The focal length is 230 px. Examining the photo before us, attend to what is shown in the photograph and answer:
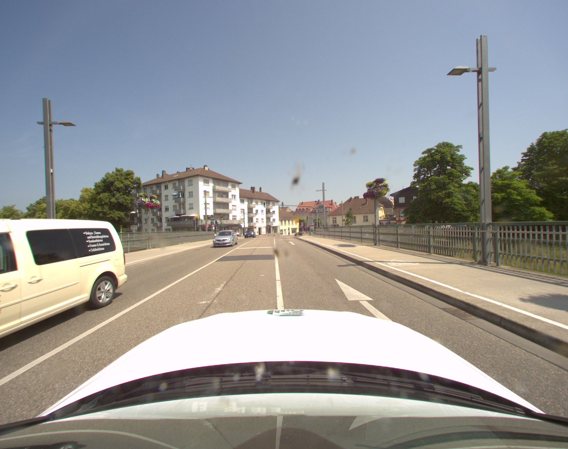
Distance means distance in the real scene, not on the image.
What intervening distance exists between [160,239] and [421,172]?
34.5 m

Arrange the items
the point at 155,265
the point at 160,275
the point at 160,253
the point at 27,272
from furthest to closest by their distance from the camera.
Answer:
1. the point at 160,253
2. the point at 155,265
3. the point at 160,275
4. the point at 27,272

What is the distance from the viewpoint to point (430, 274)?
610 centimetres

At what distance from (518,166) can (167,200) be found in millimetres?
70986

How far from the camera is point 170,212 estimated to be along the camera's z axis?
189 ft

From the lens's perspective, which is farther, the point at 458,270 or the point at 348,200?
the point at 348,200

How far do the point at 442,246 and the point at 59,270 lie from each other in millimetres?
11227

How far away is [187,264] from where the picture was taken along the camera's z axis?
989 cm

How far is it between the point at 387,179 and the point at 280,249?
26.3 ft

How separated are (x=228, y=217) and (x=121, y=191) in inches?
1018

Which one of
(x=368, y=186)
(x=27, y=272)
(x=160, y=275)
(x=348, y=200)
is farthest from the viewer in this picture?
(x=348, y=200)

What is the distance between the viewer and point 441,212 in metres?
28.9

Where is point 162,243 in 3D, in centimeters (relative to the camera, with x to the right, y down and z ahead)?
(-1029, 158, 1900)

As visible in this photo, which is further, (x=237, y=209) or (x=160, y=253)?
(x=237, y=209)

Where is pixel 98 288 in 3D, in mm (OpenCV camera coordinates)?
(-3690, 1247, 4449)

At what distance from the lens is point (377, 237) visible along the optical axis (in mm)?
14473

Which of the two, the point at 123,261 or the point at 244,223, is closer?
the point at 123,261

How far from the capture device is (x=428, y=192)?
3023cm

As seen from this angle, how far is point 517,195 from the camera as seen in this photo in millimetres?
30525

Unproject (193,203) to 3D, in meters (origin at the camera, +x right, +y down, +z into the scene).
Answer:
(-21.43, -4.90, 53.37)

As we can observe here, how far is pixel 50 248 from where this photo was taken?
142 inches

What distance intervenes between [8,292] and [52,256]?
0.77 m

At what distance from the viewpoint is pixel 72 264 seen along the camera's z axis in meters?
3.90
